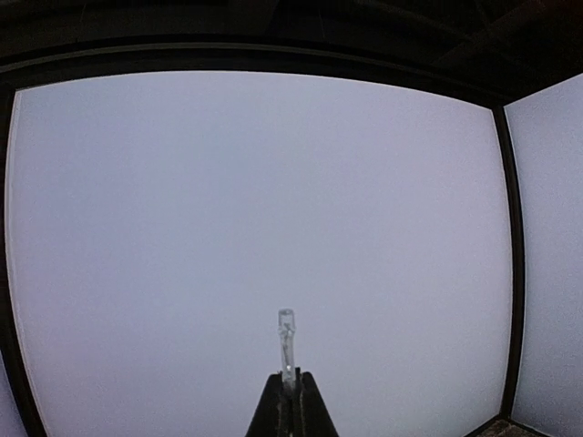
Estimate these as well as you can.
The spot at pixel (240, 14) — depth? 2111 mm
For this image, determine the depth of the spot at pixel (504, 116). 729 mm
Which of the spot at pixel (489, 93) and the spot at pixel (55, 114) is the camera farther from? the spot at pixel (489, 93)
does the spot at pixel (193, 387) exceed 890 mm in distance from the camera nope
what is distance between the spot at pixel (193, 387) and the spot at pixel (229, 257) 243 mm
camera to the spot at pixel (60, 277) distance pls 430 mm
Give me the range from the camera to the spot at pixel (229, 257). 515 mm
